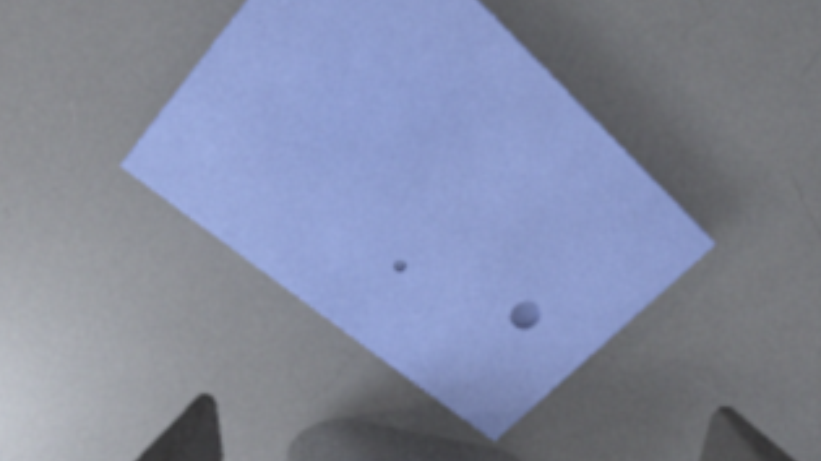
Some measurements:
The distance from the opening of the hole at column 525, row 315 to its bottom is 0.4 cm.
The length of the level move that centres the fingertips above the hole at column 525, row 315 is 5.9 cm.
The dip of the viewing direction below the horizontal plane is 69°.
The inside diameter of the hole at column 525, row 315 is 1.2 cm.
